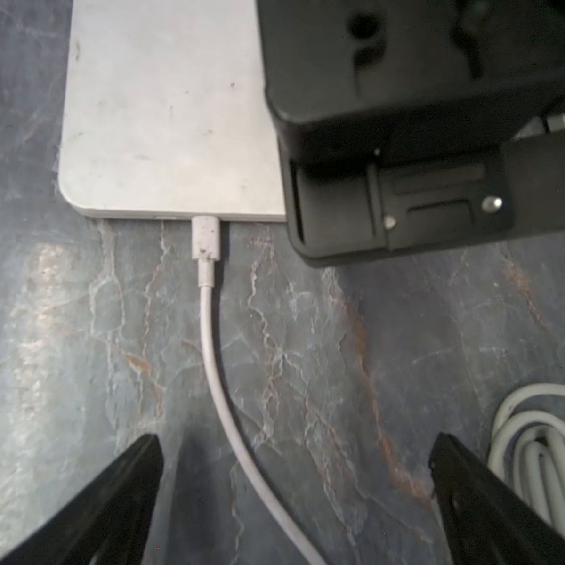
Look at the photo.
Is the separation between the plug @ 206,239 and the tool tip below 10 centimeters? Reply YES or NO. YES.
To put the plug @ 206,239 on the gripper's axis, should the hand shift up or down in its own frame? Up.
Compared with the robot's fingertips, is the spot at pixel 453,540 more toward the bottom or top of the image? Bottom.
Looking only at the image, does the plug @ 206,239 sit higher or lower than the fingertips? Higher.
